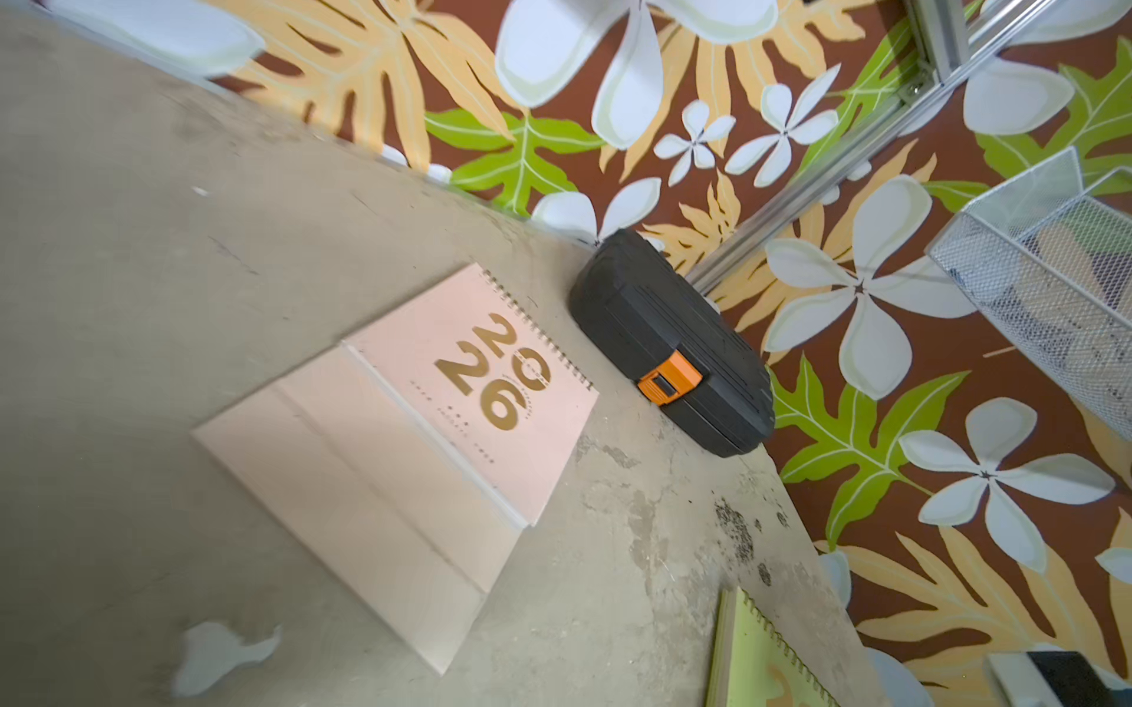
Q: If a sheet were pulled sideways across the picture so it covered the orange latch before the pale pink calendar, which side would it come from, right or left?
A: Right
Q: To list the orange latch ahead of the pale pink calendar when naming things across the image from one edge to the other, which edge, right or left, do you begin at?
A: Right
